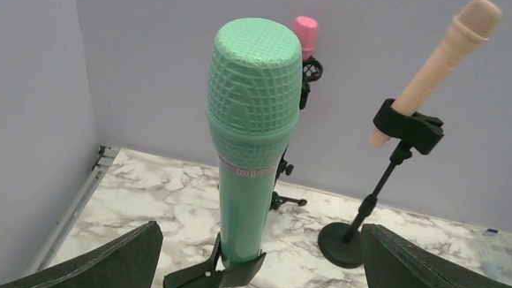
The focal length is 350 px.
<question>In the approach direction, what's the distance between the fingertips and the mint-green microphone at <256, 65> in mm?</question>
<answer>39mm</answer>
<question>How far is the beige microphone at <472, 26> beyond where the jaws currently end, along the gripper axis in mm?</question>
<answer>325mm</answer>
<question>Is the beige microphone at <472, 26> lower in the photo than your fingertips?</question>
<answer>No</answer>
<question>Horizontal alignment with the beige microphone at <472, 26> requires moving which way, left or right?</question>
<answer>Right</answer>
